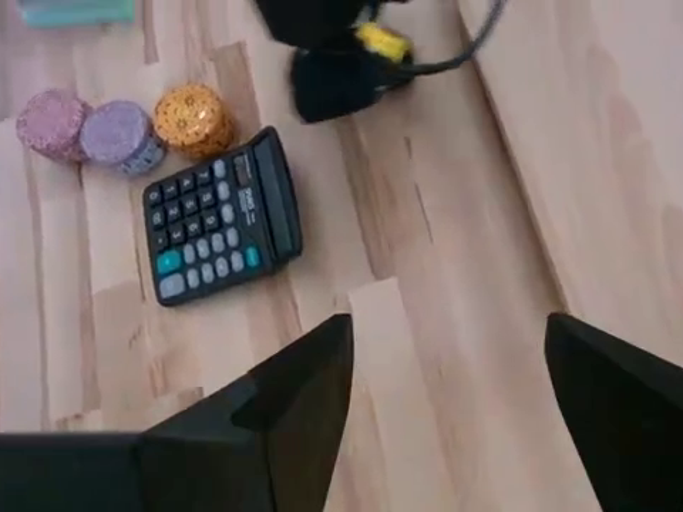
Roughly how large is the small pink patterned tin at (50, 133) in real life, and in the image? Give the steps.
Real size ≈ 6.2 cm
Endpoints: (48, 157), (56, 90)
Size in the image = √((56 - 48)² + (157 - 90)²) = 67 px
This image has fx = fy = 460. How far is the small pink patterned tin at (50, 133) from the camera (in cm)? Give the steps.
Distance = focal length · real size / size in the image = 460 · 6.2 / 67 = 42.6 cm
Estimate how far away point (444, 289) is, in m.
0.381
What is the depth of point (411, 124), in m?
0.424
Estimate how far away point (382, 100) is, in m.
0.433
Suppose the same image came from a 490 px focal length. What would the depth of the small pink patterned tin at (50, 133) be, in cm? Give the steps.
Distance = focal length · real size / size in the image = 490 · 6.2 / 67 = 45.3 cm
